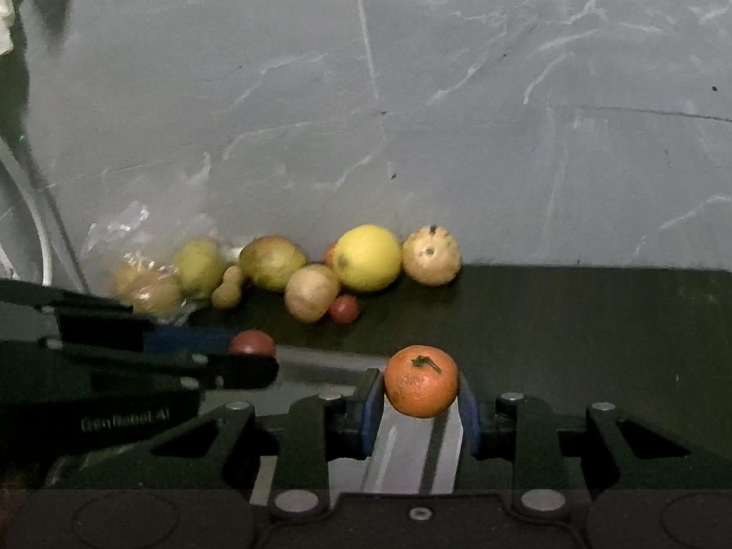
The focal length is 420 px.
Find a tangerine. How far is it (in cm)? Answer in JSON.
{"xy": [422, 382], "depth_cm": 12.7}
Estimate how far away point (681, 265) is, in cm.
33.2
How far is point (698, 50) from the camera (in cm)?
22.1
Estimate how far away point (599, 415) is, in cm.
8.6
